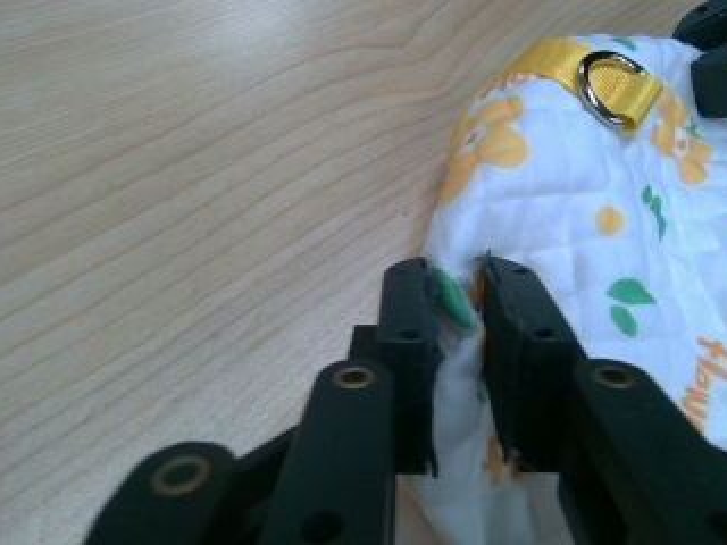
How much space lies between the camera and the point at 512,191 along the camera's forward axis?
0.10m

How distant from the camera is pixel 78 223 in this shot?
0.15m

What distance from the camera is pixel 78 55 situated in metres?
0.17

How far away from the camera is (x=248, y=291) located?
144 millimetres

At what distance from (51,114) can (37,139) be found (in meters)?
0.01

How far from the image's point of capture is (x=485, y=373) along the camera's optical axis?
0.295ft

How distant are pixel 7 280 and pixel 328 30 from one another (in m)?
0.14

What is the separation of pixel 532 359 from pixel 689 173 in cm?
12.4

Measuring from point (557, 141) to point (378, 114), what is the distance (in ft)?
0.28

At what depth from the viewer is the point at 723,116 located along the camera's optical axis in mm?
147

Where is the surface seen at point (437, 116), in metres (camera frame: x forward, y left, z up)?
(0.185, -0.028, 0.059)

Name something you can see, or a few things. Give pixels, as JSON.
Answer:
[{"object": "metal D-ring", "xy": [607, 87]}, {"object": "cloth", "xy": [719, 262]}]

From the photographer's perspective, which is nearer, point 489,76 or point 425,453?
point 425,453

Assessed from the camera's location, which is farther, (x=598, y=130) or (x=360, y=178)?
(x=360, y=178)

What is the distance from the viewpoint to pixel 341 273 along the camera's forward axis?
0.15 metres

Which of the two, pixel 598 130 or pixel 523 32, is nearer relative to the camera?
pixel 598 130

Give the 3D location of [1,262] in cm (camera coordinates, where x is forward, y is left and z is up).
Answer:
(13.9, 9.6, 0.3)

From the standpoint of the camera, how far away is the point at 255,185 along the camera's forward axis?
0.16 metres
